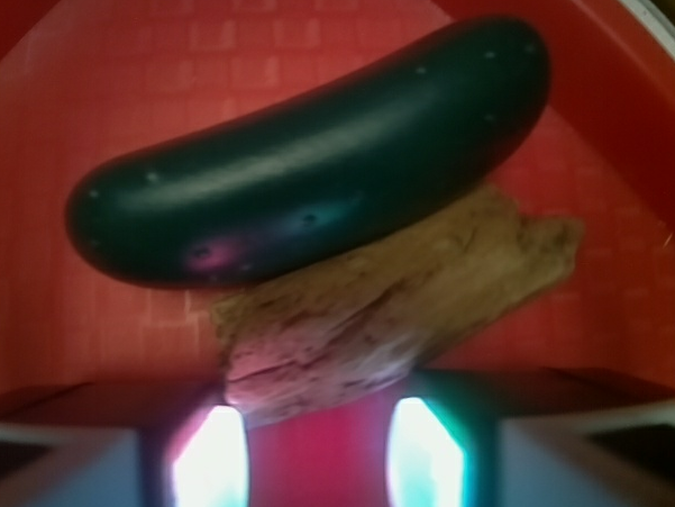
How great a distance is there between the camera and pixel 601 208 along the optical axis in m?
0.075

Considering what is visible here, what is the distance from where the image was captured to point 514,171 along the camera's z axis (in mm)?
73

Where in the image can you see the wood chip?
(397,309)

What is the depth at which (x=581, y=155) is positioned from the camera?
0.075 metres

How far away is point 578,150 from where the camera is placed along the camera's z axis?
2.96 inches

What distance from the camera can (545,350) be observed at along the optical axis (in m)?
0.070

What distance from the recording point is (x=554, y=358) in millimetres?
70

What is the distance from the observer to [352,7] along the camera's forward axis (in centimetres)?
7.5

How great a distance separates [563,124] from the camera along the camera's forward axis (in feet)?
0.247
